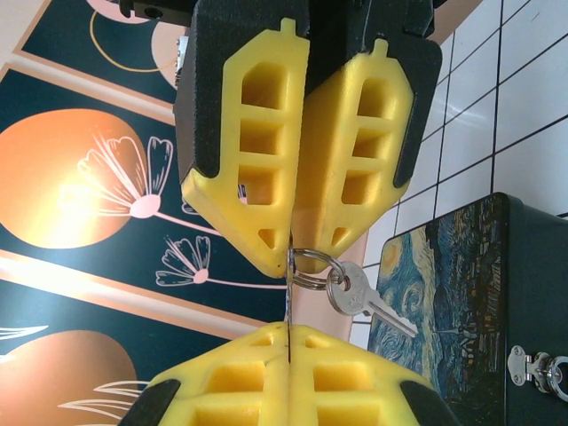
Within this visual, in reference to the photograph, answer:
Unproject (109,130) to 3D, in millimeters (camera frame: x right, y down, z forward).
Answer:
(-318, -155, 641)

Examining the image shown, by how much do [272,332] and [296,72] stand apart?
0.06 metres

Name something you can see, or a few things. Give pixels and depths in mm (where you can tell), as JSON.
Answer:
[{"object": "thin ring", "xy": [317, 254]}, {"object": "key", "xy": [373, 306], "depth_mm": 112}, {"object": "box", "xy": [470, 294], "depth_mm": 255}]

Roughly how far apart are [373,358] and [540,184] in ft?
1.14

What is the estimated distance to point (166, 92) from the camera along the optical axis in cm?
68.3

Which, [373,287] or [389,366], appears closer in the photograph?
[389,366]

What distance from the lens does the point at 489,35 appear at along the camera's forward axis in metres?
0.49

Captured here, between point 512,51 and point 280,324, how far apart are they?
50.0 cm

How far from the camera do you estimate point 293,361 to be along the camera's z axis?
71mm

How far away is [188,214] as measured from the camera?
0.64m

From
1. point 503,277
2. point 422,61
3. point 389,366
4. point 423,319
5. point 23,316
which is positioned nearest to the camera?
point 389,366

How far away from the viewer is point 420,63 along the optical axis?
0.09 m

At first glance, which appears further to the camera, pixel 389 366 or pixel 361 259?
pixel 361 259

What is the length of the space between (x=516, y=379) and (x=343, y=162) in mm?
202

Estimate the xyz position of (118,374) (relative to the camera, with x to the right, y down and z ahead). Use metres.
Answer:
(-0.263, 0.255, 0.558)

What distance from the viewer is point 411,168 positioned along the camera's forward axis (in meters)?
0.10

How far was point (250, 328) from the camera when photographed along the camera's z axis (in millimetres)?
622

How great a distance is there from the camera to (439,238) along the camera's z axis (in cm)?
31.2
